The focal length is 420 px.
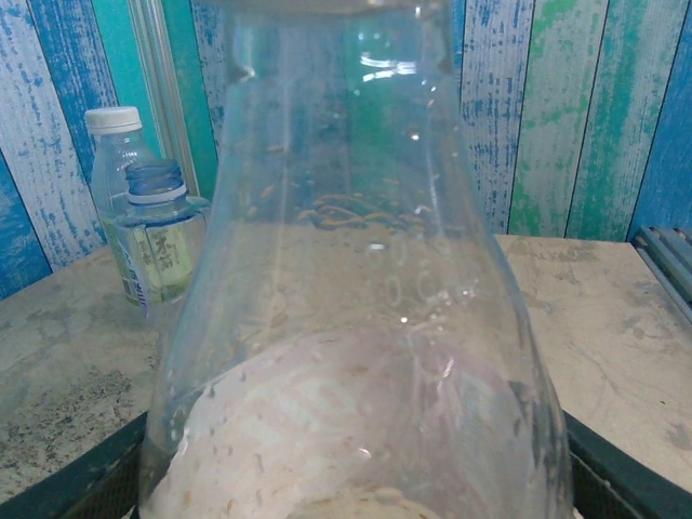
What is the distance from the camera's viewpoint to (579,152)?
1.855 feet

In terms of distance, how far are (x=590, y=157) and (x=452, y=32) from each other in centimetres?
24.8

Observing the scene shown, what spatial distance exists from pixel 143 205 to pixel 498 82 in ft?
1.61

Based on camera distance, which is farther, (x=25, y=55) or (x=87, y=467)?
(x=25, y=55)

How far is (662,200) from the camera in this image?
1.858 ft

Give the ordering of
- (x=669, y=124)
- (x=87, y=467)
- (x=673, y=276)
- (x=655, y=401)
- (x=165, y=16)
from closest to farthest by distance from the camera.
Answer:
(x=87, y=467), (x=655, y=401), (x=673, y=276), (x=669, y=124), (x=165, y=16)

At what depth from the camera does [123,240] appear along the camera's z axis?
0.23 metres

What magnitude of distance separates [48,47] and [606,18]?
0.68 meters

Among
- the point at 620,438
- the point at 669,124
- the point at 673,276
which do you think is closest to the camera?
the point at 620,438

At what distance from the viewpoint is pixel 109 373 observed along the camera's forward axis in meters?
0.35

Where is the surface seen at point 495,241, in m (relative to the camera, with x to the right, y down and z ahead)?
(0.193, -0.024, 0.550)

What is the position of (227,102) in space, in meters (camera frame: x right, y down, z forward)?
(-0.193, -0.253, 0.674)

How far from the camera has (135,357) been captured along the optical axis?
37.4 cm

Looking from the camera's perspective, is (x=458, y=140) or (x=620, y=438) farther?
(x=458, y=140)

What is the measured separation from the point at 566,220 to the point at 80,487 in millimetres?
661

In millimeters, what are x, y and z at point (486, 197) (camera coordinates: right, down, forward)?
(205, -93, 625)

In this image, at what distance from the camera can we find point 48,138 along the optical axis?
0.53m

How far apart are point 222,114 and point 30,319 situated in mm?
419

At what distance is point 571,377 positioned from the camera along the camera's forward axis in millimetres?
326

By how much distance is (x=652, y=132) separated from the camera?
20.95 inches

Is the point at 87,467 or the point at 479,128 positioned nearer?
the point at 87,467

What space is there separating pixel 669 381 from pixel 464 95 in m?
0.41

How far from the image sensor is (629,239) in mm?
600
